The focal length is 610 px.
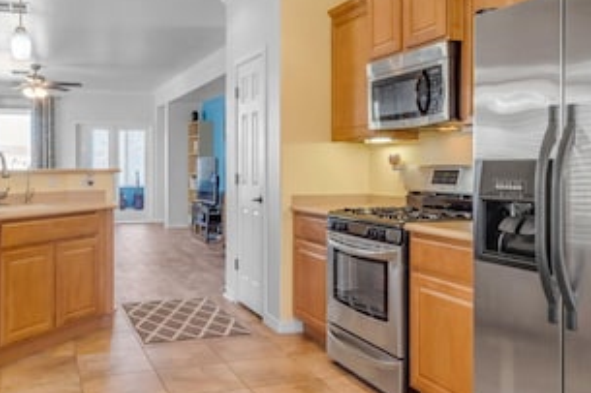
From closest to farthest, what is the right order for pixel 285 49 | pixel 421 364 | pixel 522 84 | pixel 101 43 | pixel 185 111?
pixel 522 84 < pixel 421 364 < pixel 285 49 < pixel 101 43 < pixel 185 111

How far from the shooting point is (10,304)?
3428 mm

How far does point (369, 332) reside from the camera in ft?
10.9

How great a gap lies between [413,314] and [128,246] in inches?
243

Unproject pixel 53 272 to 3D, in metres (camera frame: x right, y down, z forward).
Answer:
(-1.54, 0.48, 3.77)

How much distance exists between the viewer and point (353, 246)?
341 cm

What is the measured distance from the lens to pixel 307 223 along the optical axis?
412 cm

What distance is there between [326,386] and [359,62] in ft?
6.69

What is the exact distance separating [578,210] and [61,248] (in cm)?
305

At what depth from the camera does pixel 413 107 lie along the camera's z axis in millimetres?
3360

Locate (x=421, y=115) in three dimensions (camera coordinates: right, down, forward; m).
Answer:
(0.66, -0.44, 3.30)

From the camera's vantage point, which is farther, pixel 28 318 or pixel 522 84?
pixel 28 318

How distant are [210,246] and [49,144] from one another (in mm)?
4325

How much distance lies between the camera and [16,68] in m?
8.67

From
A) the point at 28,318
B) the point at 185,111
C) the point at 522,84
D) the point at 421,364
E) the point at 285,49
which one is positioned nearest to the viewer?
the point at 522,84

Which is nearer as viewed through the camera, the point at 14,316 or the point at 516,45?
the point at 516,45

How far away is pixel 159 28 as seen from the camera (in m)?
6.59

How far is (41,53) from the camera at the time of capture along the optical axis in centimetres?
787

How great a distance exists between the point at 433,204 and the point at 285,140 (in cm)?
112

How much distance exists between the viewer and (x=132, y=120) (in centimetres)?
1156

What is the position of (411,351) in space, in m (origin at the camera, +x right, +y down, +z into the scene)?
(0.55, 0.74, 3.07)

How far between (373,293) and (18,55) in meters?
2.93

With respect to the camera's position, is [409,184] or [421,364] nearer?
[421,364]
